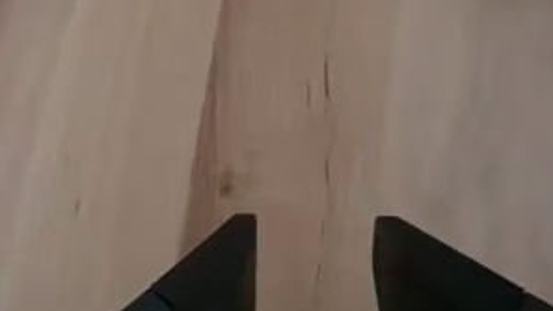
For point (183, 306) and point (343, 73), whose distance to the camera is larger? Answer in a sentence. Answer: The farther one is point (343, 73).
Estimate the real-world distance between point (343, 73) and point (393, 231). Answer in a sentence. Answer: I'd say 6.4 cm.
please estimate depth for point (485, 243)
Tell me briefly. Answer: Maybe 13.2 cm.
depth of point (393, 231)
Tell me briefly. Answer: 9.7 cm or so.
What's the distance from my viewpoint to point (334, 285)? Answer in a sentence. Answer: I'd estimate 13.5 cm.
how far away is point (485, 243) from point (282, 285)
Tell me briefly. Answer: approx 4.6 cm
